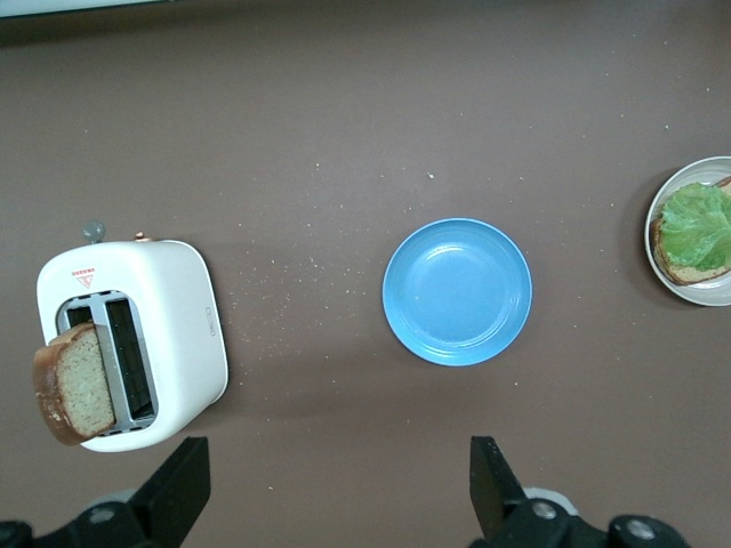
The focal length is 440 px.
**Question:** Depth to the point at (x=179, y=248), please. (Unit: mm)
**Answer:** 562 mm

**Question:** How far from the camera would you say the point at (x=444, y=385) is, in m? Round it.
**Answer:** 0.62 m

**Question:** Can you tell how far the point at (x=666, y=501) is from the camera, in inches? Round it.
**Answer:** 25 in

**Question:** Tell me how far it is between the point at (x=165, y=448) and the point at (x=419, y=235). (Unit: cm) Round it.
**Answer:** 47 cm

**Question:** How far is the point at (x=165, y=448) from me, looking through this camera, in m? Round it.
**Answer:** 0.63 m

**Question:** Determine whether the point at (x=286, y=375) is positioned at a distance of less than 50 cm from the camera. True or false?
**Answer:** false

